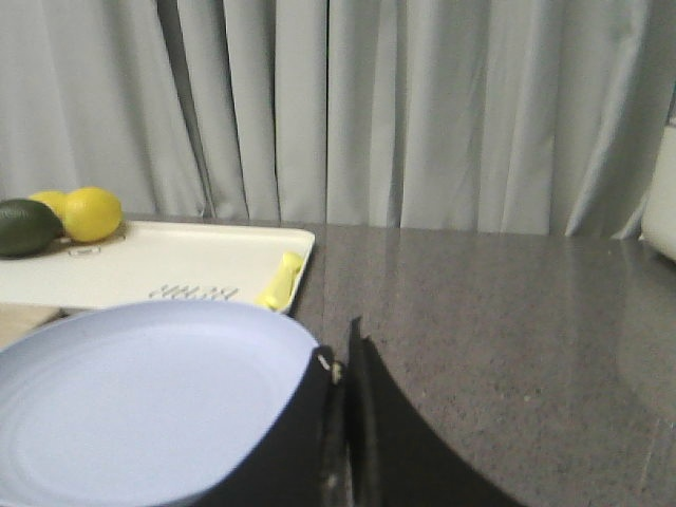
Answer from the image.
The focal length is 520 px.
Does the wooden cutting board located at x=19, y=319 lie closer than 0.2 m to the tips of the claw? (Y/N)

N

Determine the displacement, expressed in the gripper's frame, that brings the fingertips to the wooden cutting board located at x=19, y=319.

left: 0.264 m, down: 0.140 m and forward: 0.281 m

